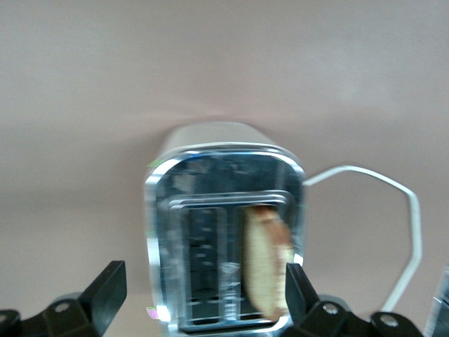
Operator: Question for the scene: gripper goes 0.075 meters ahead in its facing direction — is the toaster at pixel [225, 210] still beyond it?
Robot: Yep.
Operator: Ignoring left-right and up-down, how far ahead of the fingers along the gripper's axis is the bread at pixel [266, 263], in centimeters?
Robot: Around 8.3 centimeters.
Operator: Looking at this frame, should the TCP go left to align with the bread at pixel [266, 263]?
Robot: Nope.
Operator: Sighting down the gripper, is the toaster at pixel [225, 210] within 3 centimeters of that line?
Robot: Yep.
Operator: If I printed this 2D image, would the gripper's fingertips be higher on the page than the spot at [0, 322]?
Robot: Yep.
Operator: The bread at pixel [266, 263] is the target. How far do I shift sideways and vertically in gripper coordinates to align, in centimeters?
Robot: Right 4.9 centimeters, down 3.7 centimeters.
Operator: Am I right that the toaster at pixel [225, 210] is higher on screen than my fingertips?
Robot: Yep.
